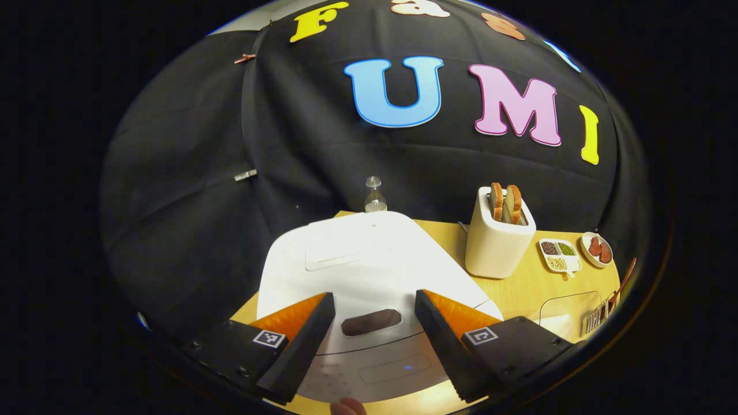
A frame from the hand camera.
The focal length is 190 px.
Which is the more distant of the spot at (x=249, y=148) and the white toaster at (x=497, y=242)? The spot at (x=249, y=148).
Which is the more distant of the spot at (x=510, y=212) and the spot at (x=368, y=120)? The spot at (x=368, y=120).
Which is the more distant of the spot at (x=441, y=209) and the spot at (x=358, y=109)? The spot at (x=441, y=209).
